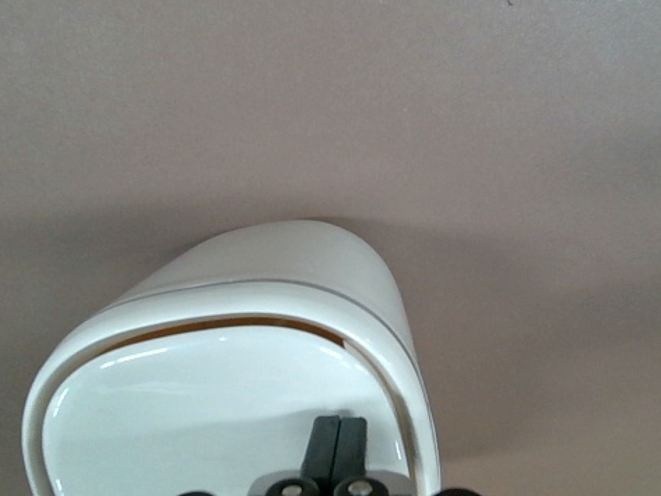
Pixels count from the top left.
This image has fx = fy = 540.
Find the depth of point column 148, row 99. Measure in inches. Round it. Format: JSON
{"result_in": 11}

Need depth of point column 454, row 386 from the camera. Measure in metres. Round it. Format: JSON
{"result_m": 0.30}

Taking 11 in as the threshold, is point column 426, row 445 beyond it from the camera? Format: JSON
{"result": false}

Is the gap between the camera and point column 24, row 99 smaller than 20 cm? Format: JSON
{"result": false}

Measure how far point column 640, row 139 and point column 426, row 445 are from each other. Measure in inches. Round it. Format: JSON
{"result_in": 8}

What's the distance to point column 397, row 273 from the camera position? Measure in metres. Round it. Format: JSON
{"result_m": 0.29}

